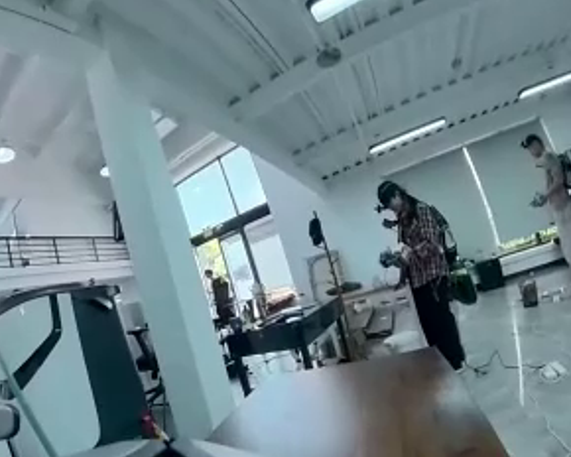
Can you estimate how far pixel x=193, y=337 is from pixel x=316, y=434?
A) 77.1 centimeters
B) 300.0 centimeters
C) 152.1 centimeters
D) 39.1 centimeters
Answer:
A
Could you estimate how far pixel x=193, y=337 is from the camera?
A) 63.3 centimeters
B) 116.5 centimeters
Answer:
B
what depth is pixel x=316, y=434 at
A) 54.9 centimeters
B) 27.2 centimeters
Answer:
A
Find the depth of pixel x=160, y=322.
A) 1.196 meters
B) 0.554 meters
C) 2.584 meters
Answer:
A
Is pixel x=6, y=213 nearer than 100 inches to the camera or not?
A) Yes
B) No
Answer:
B
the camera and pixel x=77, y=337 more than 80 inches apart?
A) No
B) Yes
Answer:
A
